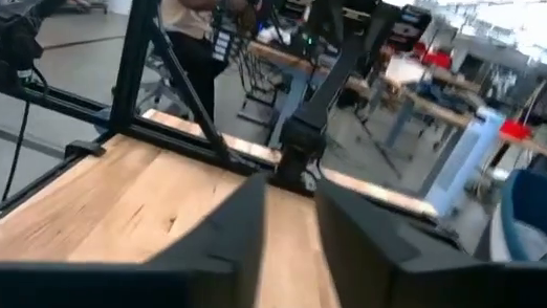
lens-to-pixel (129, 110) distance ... 65.1 cm
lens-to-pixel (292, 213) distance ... 62.5 cm
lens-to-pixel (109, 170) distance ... 54.1 cm
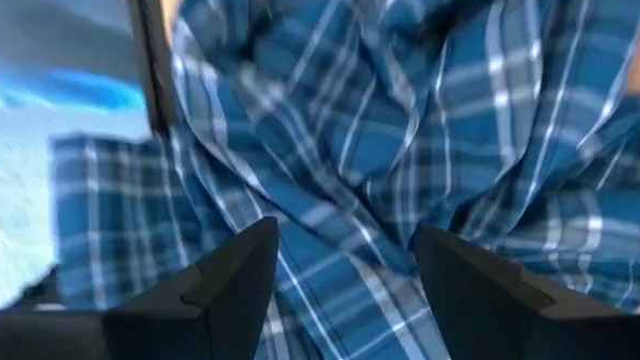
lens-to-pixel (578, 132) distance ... 16.7 cm
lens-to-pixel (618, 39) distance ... 16.1 cm
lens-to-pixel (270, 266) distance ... 9.5 cm
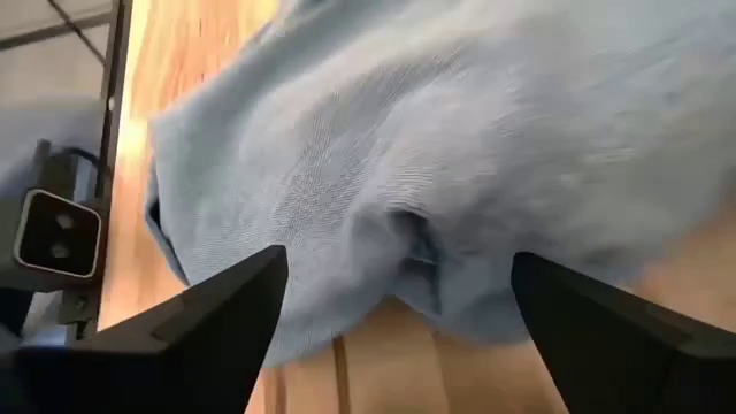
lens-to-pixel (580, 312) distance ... 7.9 cm
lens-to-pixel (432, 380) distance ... 17.3 cm
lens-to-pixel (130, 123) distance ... 26.5 cm
